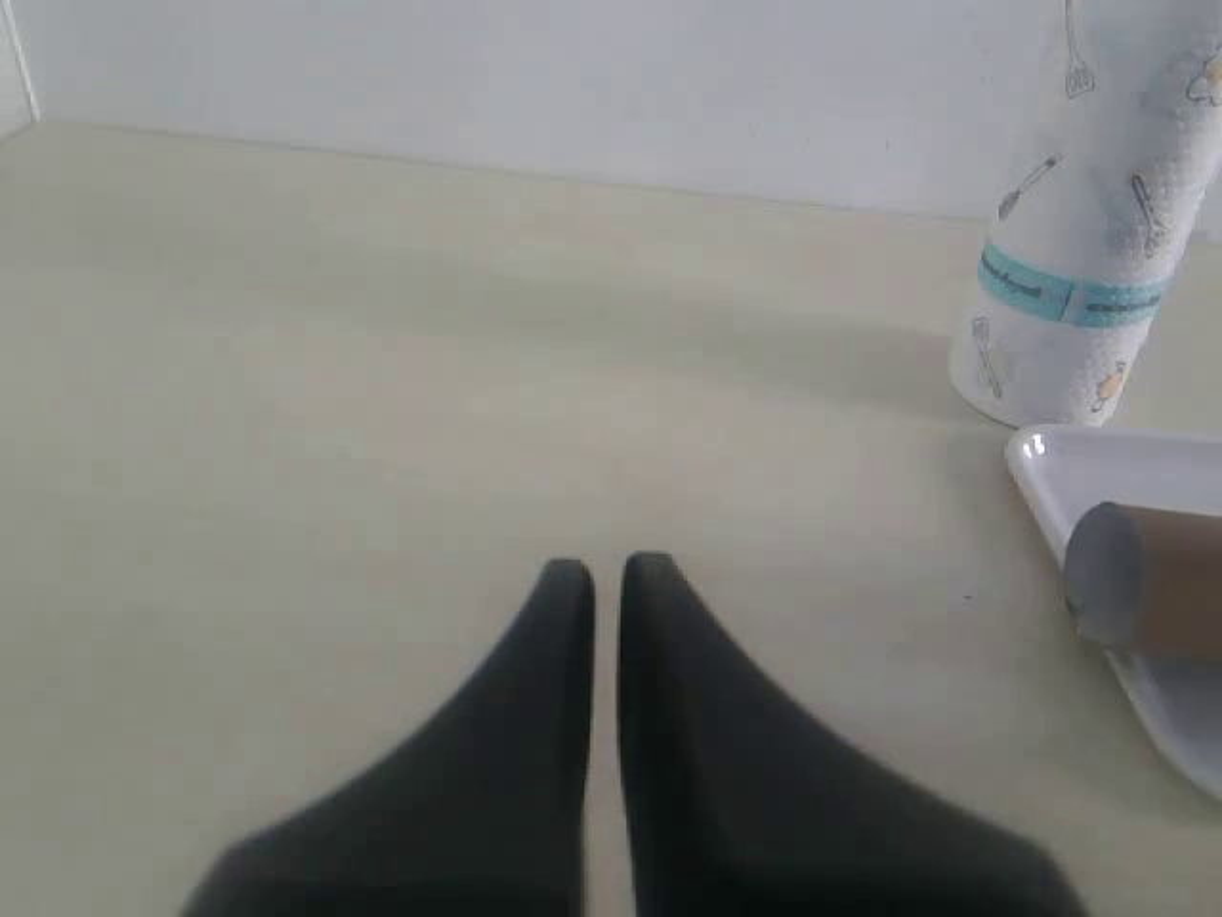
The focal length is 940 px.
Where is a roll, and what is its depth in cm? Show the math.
Position in the image: (1087, 213)
Endpoints: (1022, 181), (1188, 238)
Span in the image = sqrt((1188 - 1022)^2 + (238 - 181)^2) = 176 px
Physical span: about 7.1 cm
Distance = focal length * physical span / span in the image = 940 * 7.1 / 176 = 37.9 cm
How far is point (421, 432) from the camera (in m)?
0.399
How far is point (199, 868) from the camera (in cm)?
24.3
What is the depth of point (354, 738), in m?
0.277
